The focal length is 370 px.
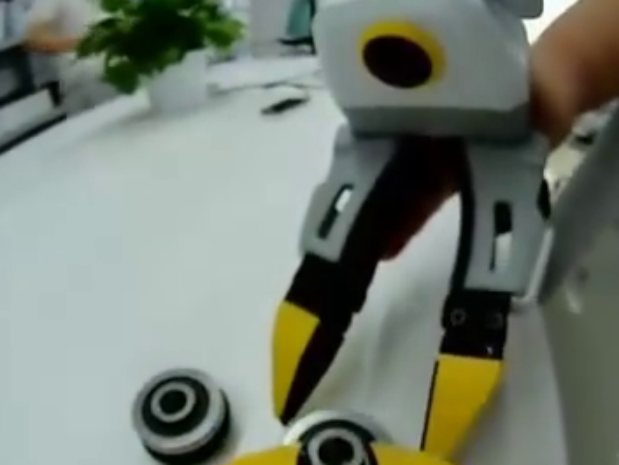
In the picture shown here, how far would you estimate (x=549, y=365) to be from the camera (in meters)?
0.16

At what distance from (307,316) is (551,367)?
132 millimetres

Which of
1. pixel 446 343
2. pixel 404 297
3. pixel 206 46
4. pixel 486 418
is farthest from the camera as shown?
pixel 206 46

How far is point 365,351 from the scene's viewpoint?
0.18 metres

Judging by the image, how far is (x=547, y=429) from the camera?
126 mm

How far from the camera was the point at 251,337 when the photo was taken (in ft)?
0.62

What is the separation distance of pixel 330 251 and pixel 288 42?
203.8 centimetres

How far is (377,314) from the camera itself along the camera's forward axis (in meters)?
0.20

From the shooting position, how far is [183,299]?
221 mm

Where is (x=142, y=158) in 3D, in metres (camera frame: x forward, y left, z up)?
(0.484, 0.235, 0.108)

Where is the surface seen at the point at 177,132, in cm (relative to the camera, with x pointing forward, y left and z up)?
(59.3, 22.3, 17.3)

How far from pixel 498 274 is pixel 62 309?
264 mm

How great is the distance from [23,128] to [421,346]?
103.10 inches

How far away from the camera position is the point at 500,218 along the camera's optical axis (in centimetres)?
12.3

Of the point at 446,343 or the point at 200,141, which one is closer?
the point at 446,343

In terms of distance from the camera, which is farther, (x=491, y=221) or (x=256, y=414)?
(x=256, y=414)

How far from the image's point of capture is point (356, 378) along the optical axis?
16.4 centimetres

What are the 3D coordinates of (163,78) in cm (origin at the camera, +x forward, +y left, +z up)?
(70.2, 30.8, 33.2)

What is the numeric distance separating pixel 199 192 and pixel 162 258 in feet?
0.37

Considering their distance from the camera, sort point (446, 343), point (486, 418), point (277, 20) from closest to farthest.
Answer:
point (446, 343) < point (486, 418) < point (277, 20)

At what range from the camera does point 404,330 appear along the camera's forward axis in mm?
188

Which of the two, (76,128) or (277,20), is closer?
(76,128)

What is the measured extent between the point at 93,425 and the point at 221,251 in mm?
151
